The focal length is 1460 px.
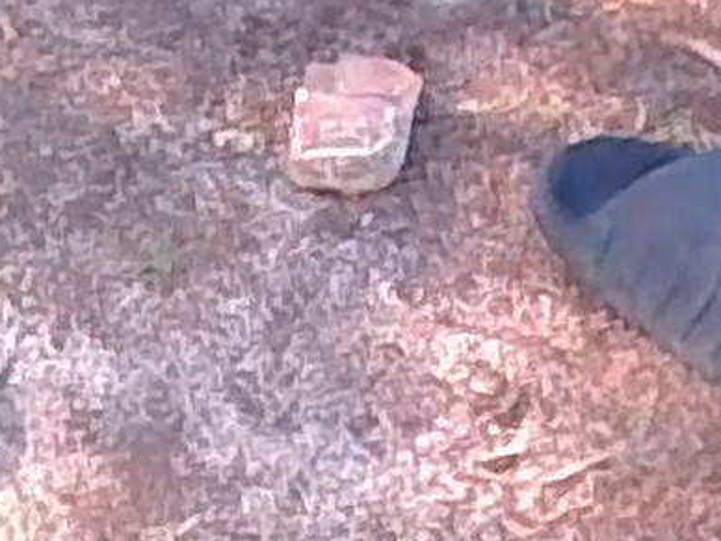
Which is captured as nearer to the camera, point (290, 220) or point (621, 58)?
point (290, 220)

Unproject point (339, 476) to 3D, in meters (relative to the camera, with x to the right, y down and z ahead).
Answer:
(-0.010, 0.085, 0.615)

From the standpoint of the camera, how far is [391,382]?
2.170ft

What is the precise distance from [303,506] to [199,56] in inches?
12.53

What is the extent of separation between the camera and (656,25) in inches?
36.82

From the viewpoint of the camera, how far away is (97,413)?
2.010 feet

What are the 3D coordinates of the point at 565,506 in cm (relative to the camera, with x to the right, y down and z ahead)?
(8.2, 9.6, 62.5)

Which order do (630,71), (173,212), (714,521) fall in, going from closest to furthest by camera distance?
(714,521) < (173,212) < (630,71)

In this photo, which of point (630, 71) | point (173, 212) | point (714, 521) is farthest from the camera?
point (630, 71)

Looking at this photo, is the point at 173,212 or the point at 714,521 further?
the point at 173,212

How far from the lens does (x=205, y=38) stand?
84.1cm

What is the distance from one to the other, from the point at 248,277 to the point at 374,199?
0.09 m

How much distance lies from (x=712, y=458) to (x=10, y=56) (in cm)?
41.5

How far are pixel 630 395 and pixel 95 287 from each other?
243 mm

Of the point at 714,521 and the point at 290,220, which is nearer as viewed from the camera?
the point at 714,521

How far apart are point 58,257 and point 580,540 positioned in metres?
0.26

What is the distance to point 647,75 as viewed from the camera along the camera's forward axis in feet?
2.90

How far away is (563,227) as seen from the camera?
0.71 m

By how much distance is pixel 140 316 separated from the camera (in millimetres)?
659

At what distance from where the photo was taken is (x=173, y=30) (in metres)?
0.84

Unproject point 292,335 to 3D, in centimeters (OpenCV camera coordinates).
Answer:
(-3.1, 3.0, 67.0)

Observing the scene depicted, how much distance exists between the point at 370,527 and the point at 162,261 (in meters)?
0.17

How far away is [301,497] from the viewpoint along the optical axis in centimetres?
60.3
